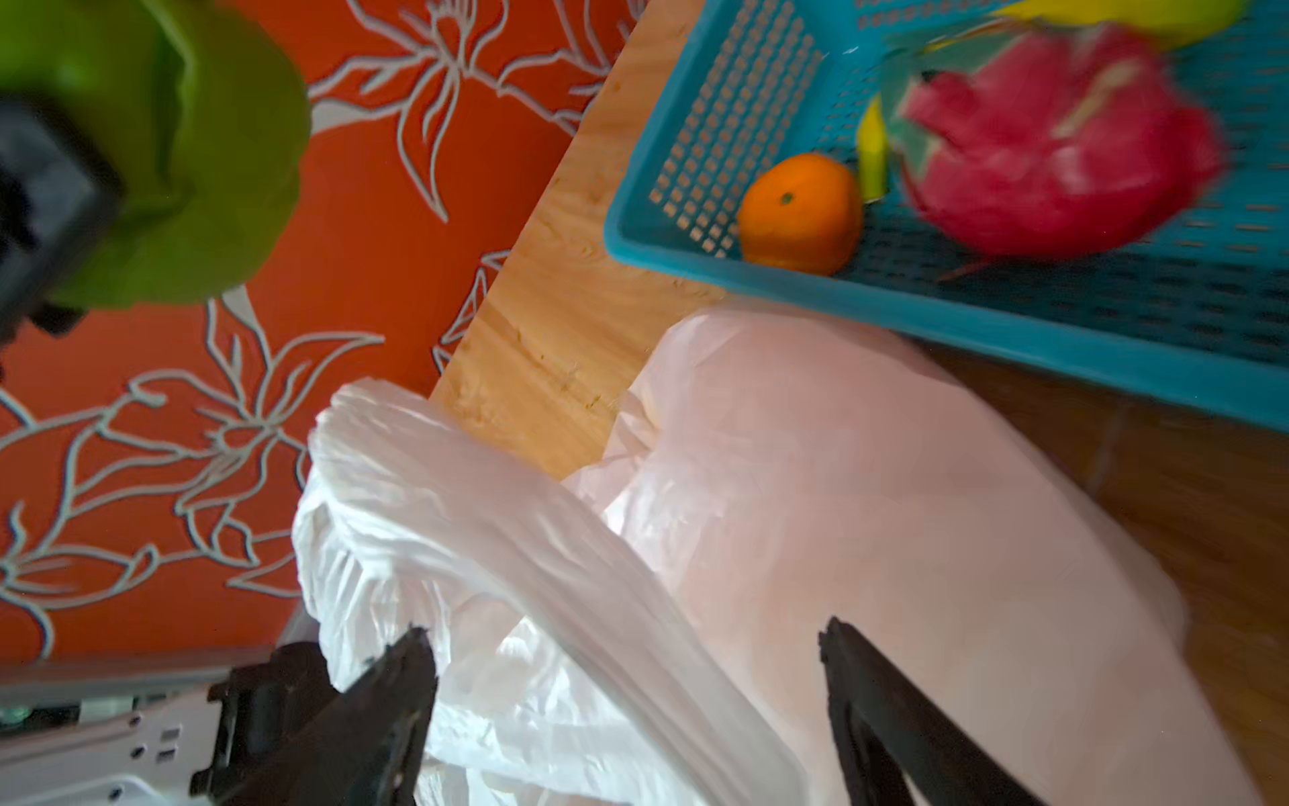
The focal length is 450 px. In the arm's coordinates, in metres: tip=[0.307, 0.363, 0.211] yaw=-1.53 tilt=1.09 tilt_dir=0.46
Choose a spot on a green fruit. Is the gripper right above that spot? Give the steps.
Green fruit: at (176, 85)
Spot straight below the gripper: (856, 637)
Gap right in the image ≈ -0.032 m
Gap up in the image ≈ 0.089 m
Image right, in the arm's axes = (cos(yaw), sin(yaw)) = (cos(-1.53), sin(-1.53)) = (0.041, -0.999)
Image up, in the arm's axes = (-sin(yaw), cos(yaw)) = (0.999, 0.041)
Move = gap right × image right + gap up × image up = -0.032 × (0.041, -0.999) + 0.089 × (0.999, 0.041) = (0.088, 0.036) m
Goal = tip + move = (0.307, 0.363) + (0.088, 0.036) = (0.395, 0.399) m
Distance to move = √(0.088² + 0.036²) = 0.095 m
Lined up (within 0.02 m)? 0.095 ≥ 0.02, so no
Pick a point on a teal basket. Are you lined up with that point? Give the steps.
Teal basket: at (1165, 317)
Spot straight below the gripper: (856, 637)
Gap right in the image ≈ 0.152 m
Gap up in the image ≈ 0.114 m
Image right, in the arm's axes = (cos(yaw), sin(yaw)) = (cos(-1.53), sin(-1.53)) = (0.041, -0.999)
Image up, in the arm's axes = (-sin(yaw), cos(yaw)) = (0.999, 0.041)
Move = gap right × image right + gap up × image up = 0.152 × (0.041, -0.999) + 0.114 × (0.999, 0.041) = (0.120, -0.147) m
Goal = tip + move = (0.307, 0.363) + (0.120, -0.147) = (0.427, 0.216) m
Distance to move = √(0.120² + (-0.147)²) = 0.190 m
Lined up (within 0.02 m)? 0.190 ≥ 0.02, so no
